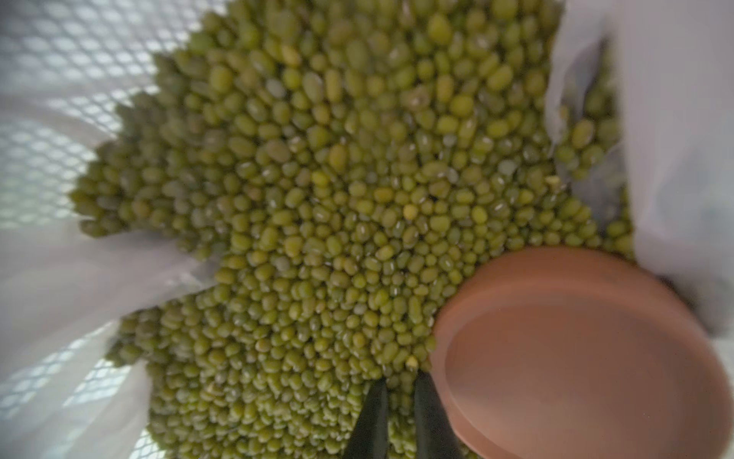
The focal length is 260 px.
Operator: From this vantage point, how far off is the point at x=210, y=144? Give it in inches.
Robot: 2.8in, roughly.
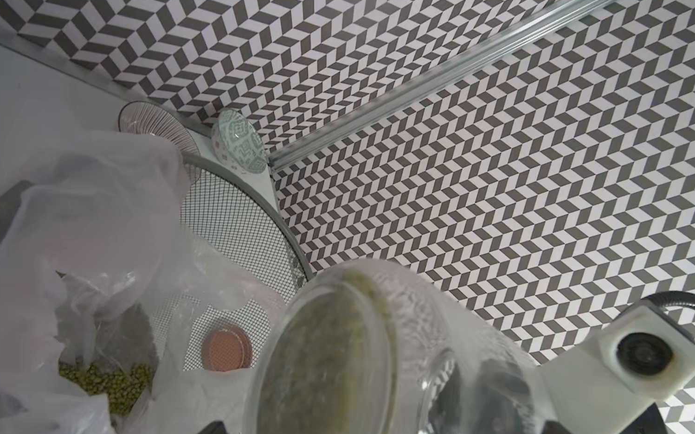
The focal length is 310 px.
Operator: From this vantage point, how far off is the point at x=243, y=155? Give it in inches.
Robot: 25.0in, roughly.
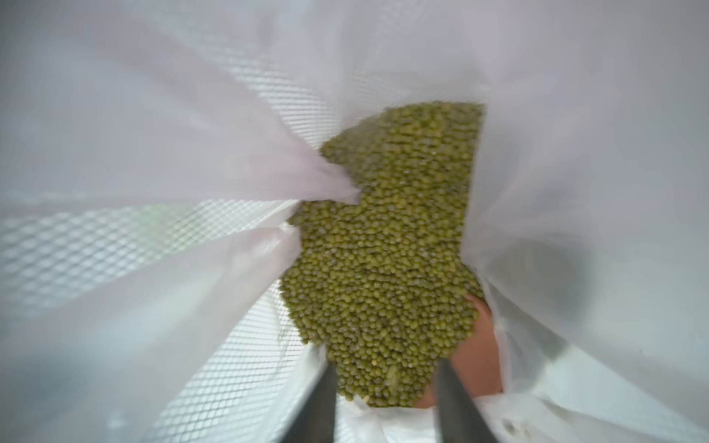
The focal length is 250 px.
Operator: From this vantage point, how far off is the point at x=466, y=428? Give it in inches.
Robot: 2.4in, roughly.
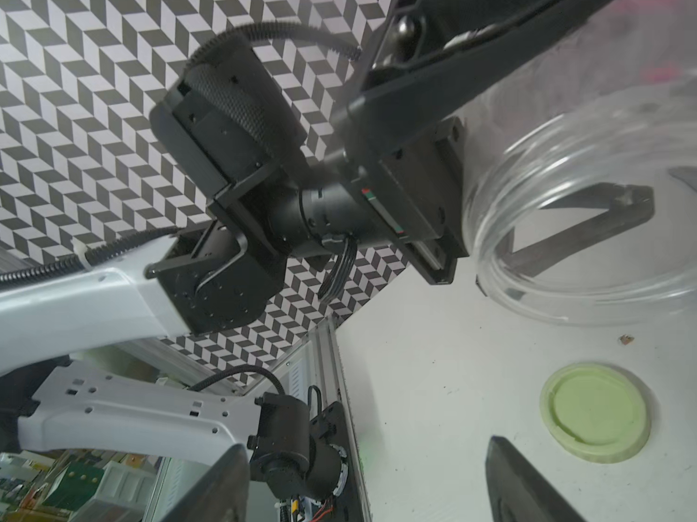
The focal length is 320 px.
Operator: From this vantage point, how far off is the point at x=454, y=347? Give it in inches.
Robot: 15.9in, roughly.
